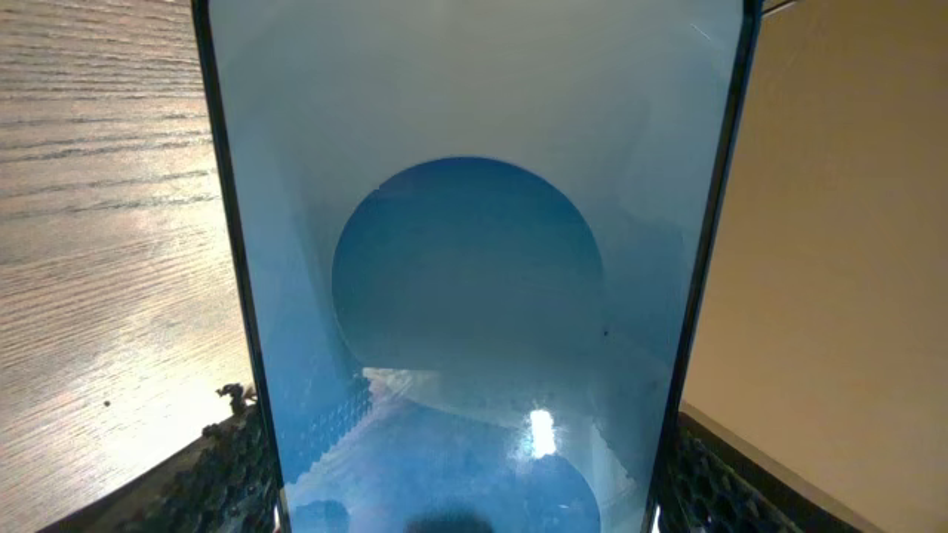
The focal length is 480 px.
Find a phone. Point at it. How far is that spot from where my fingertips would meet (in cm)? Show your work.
Where the fingertips would meet: at (471, 437), depth ~ 9.5 cm
Phone: at (471, 145), depth ~ 7.5 cm
Forward = object depth - fingertip depth = 7.5 - 9.5 = -2.0 cm
Right of the fingertips ~ 0.0 cm
Down from the fingertips ~ -5.3 cm
Straight-line distance = sqrt(forward**2 + right**2 + down**2) = sqrt((-2.0)**2 + 0.0**2 + (-5.3)**2) = 5.7 cm
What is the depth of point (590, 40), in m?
0.069
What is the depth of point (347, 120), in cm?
7.4
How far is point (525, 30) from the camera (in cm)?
6.9
